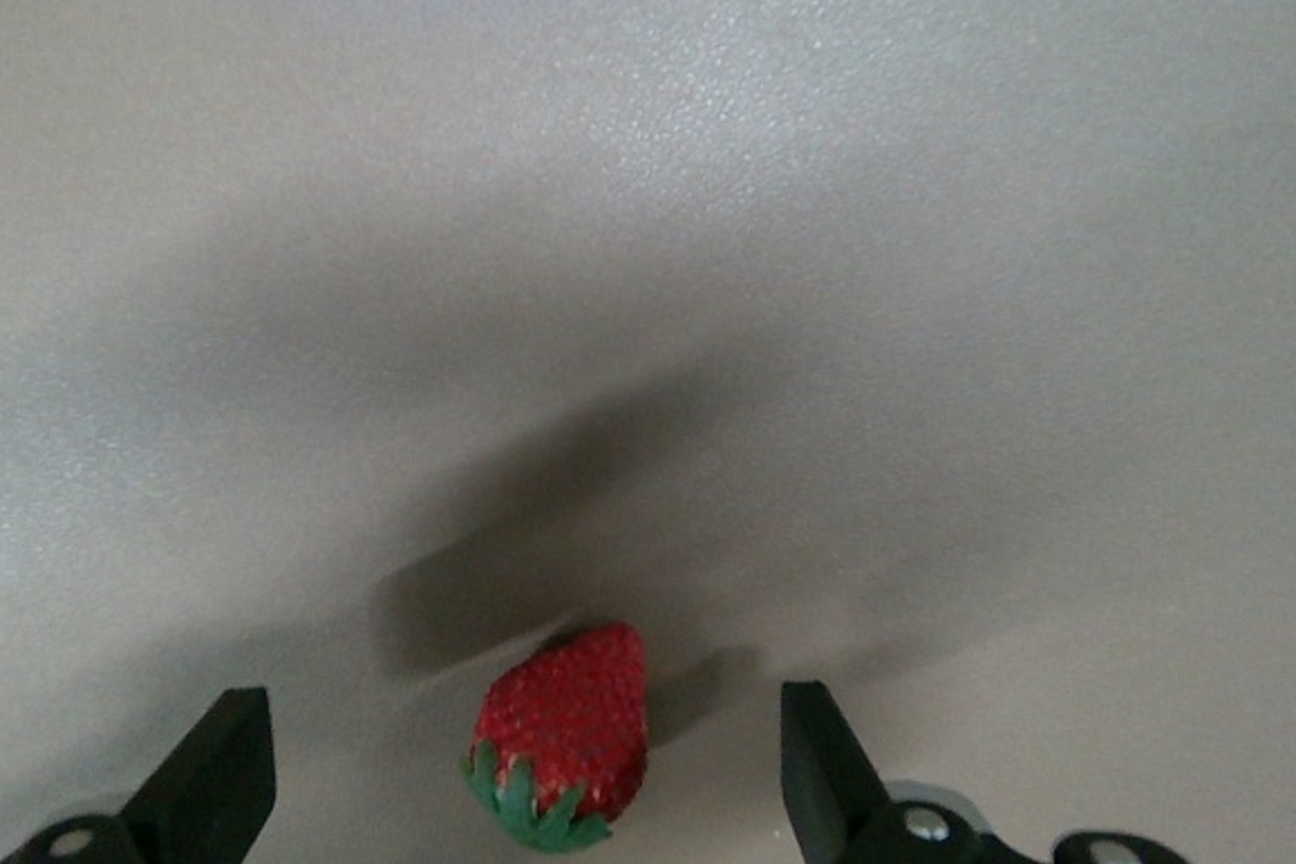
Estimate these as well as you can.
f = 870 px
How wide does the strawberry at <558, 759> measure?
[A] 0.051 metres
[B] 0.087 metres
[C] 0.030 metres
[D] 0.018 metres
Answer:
[C]
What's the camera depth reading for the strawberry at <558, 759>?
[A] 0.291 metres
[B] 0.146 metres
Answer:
[B]
